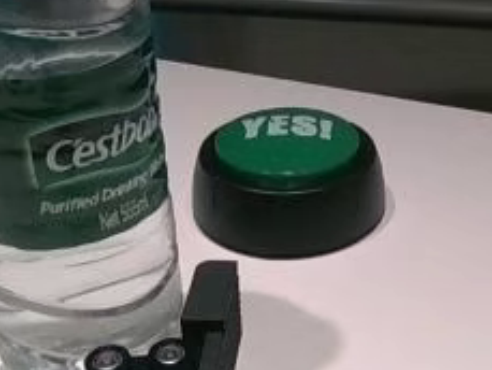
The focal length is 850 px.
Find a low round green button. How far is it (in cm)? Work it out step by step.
Pixel: (295, 177)
Opposite edges: (192, 183), (385, 183)
Apparent size = 385 - 192 = 193 px
Actual size ≈ 8.3 cm
Depth = focal length · actual size / apparent size = 850 · 8.3 / 193 = 36.6 cm
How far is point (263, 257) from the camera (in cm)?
35.3
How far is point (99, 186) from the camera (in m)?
0.231
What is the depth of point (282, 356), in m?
0.300
